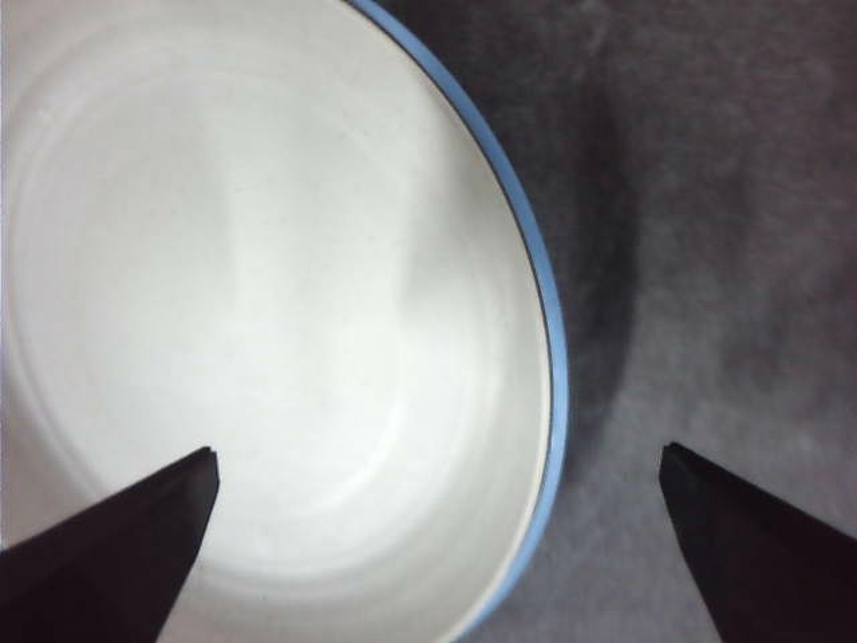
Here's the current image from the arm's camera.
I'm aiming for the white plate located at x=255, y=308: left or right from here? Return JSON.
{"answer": "left"}

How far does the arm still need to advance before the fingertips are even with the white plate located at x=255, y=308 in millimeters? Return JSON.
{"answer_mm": 69}

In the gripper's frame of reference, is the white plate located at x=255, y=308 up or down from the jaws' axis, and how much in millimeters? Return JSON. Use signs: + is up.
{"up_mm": 8}

